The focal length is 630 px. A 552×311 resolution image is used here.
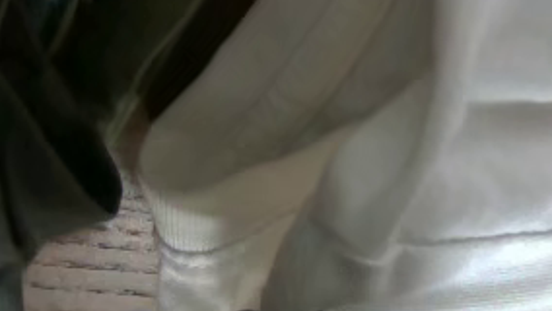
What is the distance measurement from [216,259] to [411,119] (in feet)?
0.16

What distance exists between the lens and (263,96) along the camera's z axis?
12.3cm

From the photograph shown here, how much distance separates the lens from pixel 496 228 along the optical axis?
0.435ft

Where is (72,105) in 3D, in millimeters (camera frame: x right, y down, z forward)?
(-33, -8, 102)

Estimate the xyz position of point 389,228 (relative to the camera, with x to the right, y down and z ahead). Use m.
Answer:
(0.023, 0.015, 0.131)

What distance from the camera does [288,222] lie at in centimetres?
13.3

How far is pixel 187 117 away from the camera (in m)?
0.12

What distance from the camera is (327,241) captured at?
0.13 metres

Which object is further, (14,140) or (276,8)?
(276,8)

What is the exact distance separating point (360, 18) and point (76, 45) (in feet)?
0.17

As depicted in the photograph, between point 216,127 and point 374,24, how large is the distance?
3.7 centimetres

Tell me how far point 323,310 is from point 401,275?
18mm

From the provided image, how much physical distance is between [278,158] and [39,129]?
0.05 metres

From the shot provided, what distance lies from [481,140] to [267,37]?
4.8cm

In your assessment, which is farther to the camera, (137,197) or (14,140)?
(137,197)

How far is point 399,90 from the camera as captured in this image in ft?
0.41

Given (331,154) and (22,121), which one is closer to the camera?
(22,121)

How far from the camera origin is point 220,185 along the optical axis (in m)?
0.13

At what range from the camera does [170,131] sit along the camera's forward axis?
0.411 ft

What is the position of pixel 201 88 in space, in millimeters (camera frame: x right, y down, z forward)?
(-15, -13, 122)

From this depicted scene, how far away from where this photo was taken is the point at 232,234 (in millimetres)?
133
